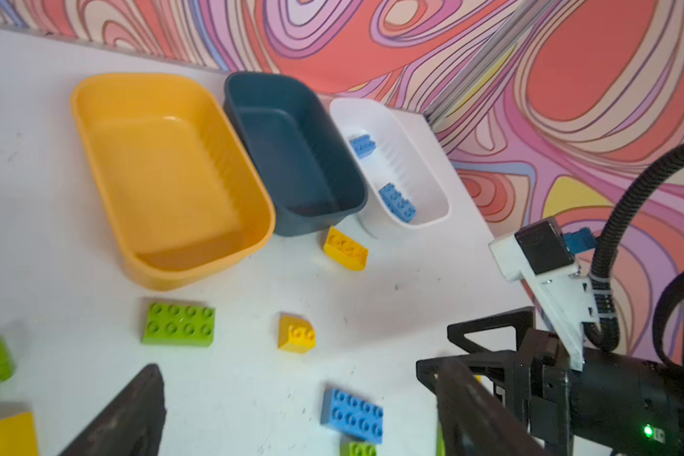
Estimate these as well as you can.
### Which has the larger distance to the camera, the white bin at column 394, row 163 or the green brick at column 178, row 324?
The white bin

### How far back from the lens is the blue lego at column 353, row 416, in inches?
Roughly 14 inches

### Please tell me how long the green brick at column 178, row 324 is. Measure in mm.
Roughly 62 millimeters

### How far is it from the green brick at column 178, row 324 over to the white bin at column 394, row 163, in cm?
Roughly 47 centimeters

